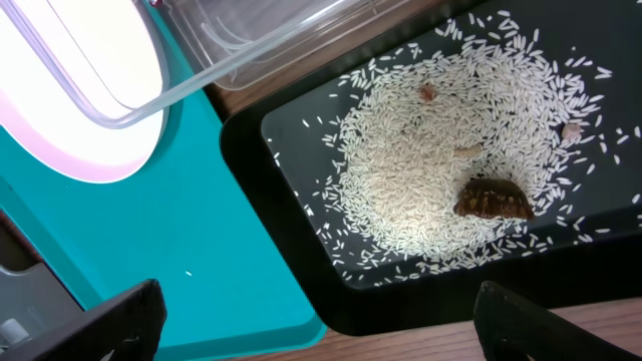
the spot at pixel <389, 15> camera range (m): 0.188
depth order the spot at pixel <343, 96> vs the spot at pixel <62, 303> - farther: spot at pixel <62, 303>
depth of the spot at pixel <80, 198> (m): 0.328
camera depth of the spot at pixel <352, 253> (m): 0.264
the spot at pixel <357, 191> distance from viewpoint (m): 0.239
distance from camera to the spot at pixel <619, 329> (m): 0.232
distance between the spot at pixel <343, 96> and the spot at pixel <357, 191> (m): 0.069
